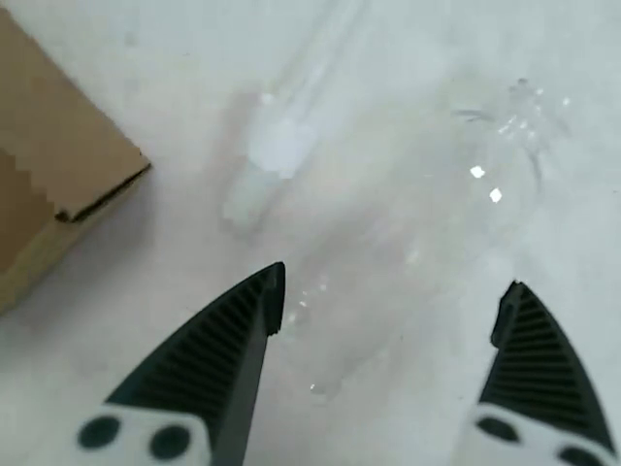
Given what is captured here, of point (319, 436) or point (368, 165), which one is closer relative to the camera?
point (368, 165)

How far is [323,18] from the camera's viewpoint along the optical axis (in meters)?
0.14

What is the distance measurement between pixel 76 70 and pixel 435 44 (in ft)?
0.40

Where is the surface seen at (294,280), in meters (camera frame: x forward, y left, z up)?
(0.178, 0.010, -0.019)

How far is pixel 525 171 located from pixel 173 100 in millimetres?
127

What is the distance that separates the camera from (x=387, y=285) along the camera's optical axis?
177 mm

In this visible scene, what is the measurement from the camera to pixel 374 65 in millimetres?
146

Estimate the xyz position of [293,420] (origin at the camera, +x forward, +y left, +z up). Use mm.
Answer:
(208, 12, -89)

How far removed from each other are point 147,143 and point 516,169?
5.24 inches

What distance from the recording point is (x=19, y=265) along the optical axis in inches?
4.63

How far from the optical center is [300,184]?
163mm

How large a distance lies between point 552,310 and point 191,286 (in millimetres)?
147

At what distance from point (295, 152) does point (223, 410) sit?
0.321 ft

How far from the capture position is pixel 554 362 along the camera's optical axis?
0.09m

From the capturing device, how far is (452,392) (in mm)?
195

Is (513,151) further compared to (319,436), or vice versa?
(319,436)

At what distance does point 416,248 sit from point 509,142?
0.05 m

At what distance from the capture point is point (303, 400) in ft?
0.66

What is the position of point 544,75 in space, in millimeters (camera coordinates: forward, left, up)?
(143, -74, 51)

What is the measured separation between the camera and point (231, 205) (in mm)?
168
